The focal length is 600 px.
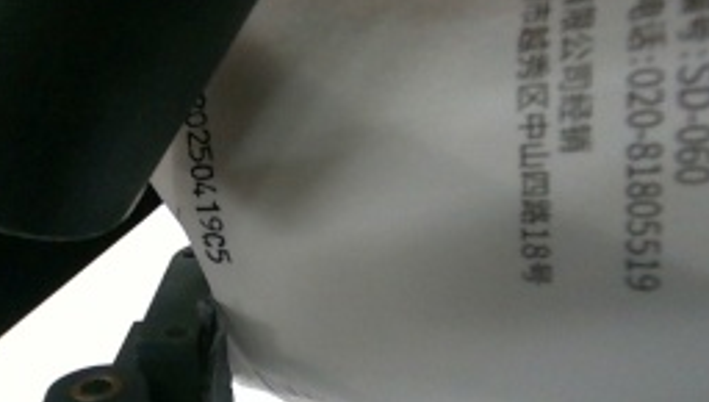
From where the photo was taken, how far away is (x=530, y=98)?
2.23 inches

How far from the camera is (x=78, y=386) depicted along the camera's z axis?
0.223 ft

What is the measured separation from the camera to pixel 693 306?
0.179 feet

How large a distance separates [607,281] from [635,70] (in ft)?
0.060

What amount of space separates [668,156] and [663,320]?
0.048 feet

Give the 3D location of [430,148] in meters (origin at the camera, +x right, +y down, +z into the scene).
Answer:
(0.007, -0.005, 0.061)

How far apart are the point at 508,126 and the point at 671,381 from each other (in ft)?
0.091

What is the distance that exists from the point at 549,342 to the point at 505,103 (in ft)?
0.077

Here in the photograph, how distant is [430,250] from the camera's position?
0.205 ft

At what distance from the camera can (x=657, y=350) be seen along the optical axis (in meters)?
0.057

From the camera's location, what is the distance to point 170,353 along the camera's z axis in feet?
0.239

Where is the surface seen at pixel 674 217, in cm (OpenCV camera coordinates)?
(2.6, 0.2, 5.3)

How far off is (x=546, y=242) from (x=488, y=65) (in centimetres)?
1.7

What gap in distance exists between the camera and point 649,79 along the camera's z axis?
5.3cm

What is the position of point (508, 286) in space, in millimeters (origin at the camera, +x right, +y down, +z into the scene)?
(15, 8, 60)

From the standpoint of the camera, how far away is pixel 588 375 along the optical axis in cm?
6.0

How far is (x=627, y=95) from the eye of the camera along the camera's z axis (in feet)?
0.177
